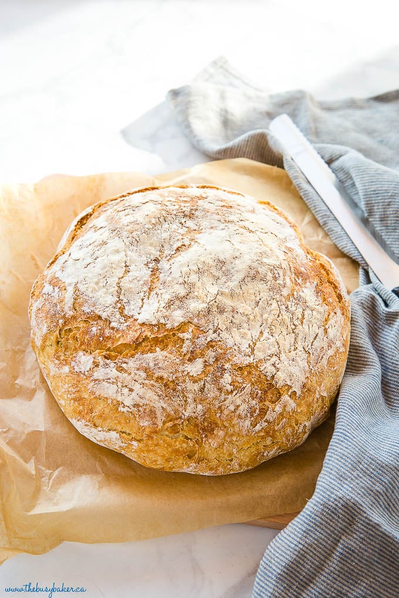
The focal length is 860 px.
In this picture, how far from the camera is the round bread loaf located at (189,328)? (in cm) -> 61.9 cm.
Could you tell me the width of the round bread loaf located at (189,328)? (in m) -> 0.235 m.
